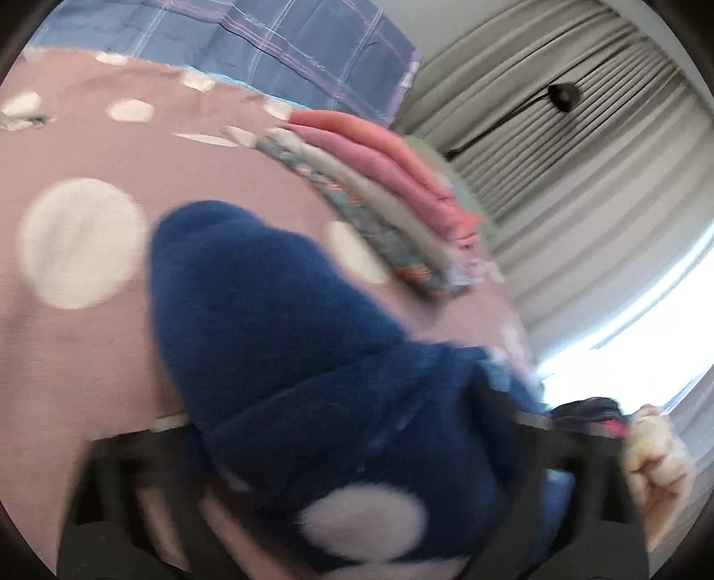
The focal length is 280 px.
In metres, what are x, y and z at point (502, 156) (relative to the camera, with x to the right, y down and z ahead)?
(0.639, -0.582, 0.967)

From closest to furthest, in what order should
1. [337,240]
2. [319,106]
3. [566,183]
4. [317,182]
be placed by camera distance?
[337,240] → [317,182] → [319,106] → [566,183]

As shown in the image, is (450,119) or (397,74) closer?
(397,74)

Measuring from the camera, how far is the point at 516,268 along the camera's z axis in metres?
1.040

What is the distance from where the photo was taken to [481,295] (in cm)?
38.3

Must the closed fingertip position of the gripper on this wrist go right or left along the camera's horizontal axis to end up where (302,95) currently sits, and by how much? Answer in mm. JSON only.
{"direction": "left", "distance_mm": 152}

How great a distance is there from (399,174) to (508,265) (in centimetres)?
105.3

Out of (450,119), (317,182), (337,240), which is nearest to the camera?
(337,240)

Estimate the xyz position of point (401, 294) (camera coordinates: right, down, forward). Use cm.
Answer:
(3.6, 0.2, 20.9)

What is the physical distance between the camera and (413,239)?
217 millimetres

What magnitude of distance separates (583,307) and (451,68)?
1.333 meters

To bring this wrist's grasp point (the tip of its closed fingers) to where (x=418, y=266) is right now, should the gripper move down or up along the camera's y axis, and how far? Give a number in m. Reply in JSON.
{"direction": "up", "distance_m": 0.055}

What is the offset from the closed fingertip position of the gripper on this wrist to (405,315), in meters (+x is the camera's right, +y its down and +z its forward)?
(0.036, -0.017, 0.063)

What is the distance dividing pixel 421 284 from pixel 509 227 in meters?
1.030

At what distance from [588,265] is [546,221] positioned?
26.9 centimetres

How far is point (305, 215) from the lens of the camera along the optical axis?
18.6 centimetres

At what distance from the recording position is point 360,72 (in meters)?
0.738

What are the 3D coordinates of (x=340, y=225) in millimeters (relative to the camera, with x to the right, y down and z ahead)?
(-11, -51, 209)

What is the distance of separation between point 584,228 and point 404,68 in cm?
100.7

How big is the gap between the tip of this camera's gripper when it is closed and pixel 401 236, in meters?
0.125

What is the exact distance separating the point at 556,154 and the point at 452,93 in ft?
1.966

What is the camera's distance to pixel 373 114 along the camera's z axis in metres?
0.884

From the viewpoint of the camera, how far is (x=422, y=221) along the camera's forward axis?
0.212 m

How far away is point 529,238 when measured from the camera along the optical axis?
985 mm

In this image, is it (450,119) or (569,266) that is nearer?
(569,266)

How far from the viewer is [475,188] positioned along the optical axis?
105.6 centimetres

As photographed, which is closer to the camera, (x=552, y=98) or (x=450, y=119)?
(x=552, y=98)
